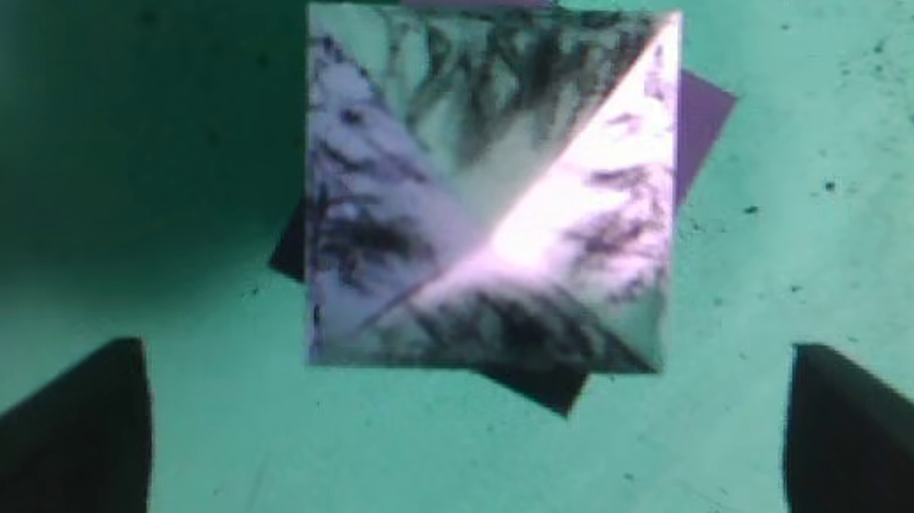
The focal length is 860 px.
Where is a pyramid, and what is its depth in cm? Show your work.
Pixel: (494, 185)
Edges: (304, 190), (674, 215)
Apparent size = sqrt((674 - 304)^2 + (215 - 190)^2) = 371 px
Actual size ≈ 5.1 cm
Distance = focal length * actual size / apparent size = 860 * 5.1 / 371 = 11.8 cm
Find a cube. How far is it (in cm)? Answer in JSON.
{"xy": [706, 115], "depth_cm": 14.7}
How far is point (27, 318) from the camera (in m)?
0.208
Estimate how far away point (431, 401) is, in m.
0.210
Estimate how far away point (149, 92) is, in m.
0.207
